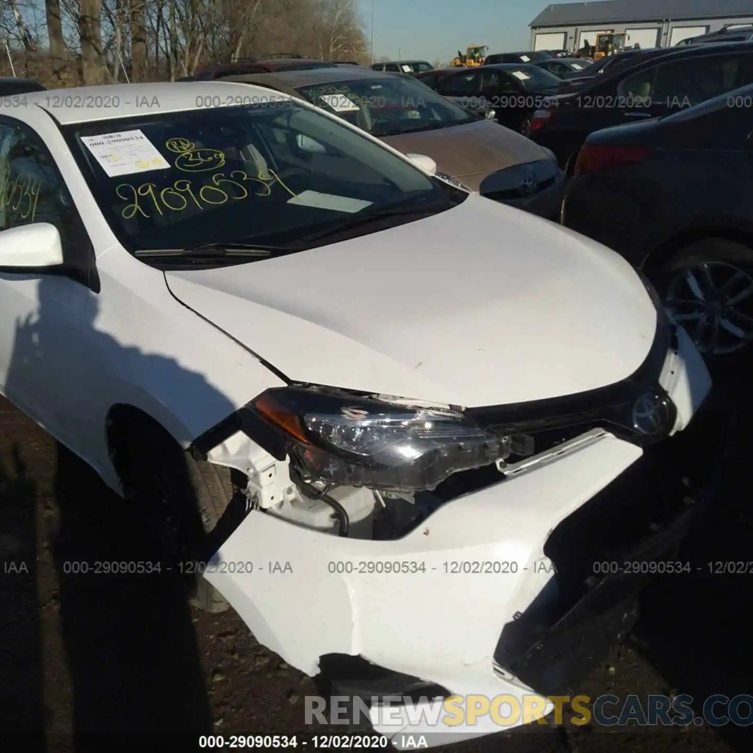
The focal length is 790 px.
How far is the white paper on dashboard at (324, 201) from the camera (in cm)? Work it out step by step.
Edges: (294, 196), (365, 207)
Physical size: about 28.7 cm
Apparent size = sqrt((365 - 294)^2 + (207 - 196)^2) = 72 px
Distance = focal length * physical size / apparent size = 790 * 28.7 / 72 = 314.9 cm
